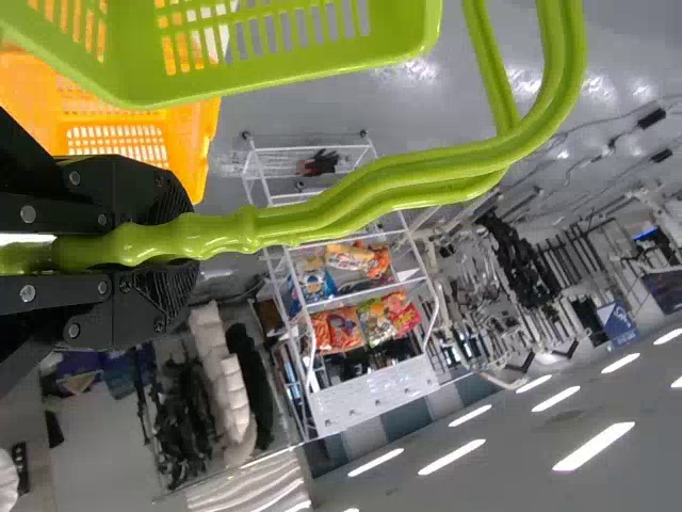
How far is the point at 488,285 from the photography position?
3.745 meters

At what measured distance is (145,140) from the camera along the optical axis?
809 millimetres

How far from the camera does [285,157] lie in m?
2.288

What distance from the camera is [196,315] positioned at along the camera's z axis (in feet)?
11.552

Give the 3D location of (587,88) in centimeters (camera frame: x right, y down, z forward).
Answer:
(170.3, -112.9, 285.3)

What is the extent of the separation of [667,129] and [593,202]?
1.891m

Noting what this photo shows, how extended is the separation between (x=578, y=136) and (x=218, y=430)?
13.158 feet

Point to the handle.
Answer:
(394, 184)

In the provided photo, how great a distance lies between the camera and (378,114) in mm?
2330

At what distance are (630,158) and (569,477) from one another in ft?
11.364

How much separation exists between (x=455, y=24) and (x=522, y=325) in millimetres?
2683

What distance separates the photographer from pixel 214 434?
3.553 meters

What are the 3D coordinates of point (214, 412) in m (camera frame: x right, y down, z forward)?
(-1.082, 1.383, 3.595)

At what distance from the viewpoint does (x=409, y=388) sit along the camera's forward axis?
2107mm

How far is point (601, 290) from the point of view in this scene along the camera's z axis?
7.158 m

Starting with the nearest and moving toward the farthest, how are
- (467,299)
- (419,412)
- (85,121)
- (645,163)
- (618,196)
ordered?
1. (85,121)
2. (467,299)
3. (645,163)
4. (618,196)
5. (419,412)

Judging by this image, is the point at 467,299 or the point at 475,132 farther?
the point at 467,299
